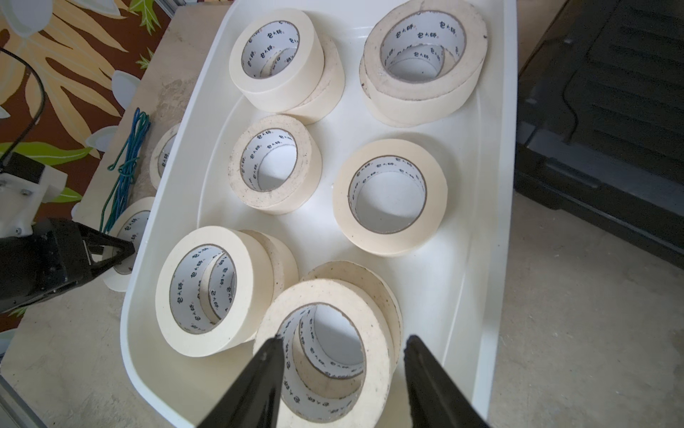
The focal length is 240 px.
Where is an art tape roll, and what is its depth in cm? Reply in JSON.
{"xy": [276, 131], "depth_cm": 31.4}
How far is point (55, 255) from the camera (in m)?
0.24
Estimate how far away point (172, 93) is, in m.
0.45
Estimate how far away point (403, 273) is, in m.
0.26
